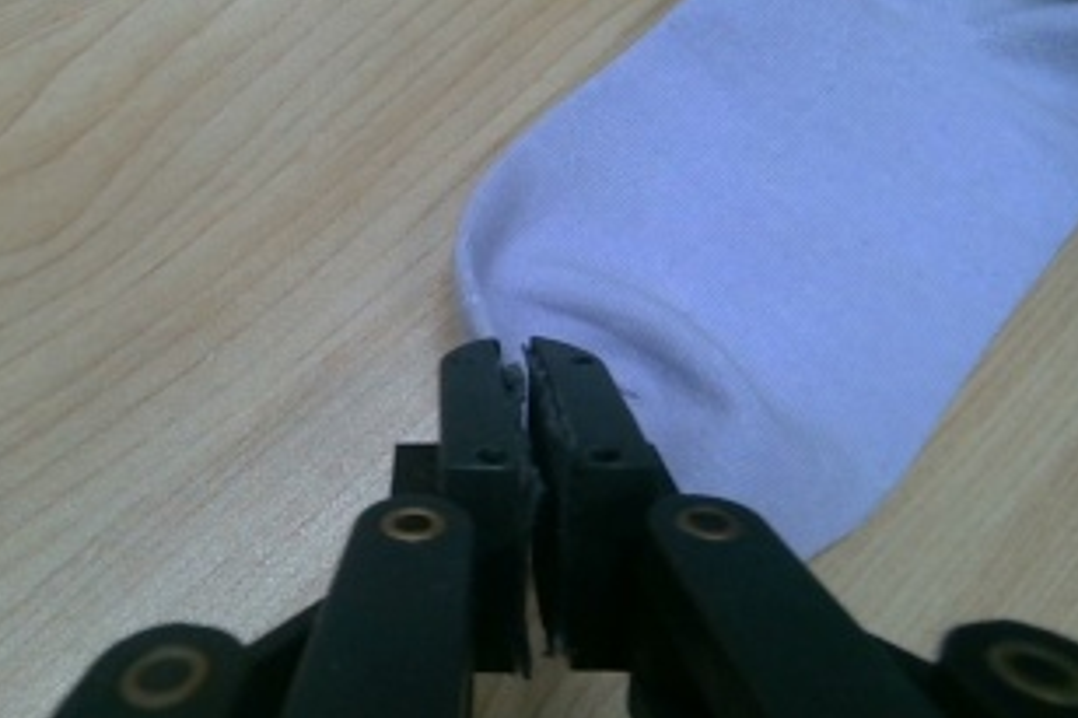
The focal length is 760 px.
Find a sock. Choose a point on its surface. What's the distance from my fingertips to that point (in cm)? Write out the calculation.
Where the fingertips would meet: pixel (468, 328), depth ≈ 10.8 cm
Sock: pixel (775, 218), depth ≈ 12.5 cm
Forward = object depth - fingertip depth = 12.5 - 10.8 = 1.7 cm
Right of the fingertips ≈ 5.2 cm
Down from the fingertips ≈ -1.9 cm
Straight-line distance = √(forward² + right² + down²) = √(1.7² + 5.2² + (-1.9)²) = 5.8 cm
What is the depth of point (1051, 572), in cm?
11.5
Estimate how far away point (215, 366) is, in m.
0.121
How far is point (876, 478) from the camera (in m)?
0.113
